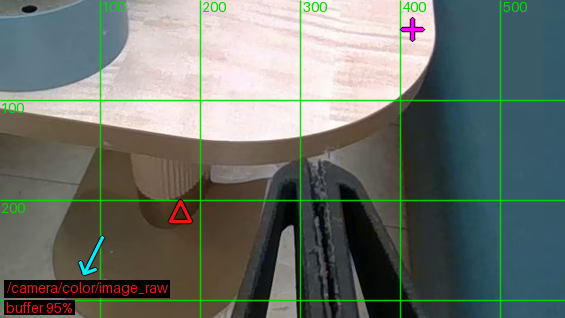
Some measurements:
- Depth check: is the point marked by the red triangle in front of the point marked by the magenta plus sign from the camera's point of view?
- No.
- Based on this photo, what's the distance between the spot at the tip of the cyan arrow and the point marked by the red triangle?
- 8.6 inches.
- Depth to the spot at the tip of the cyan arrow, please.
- 41.9 inches.
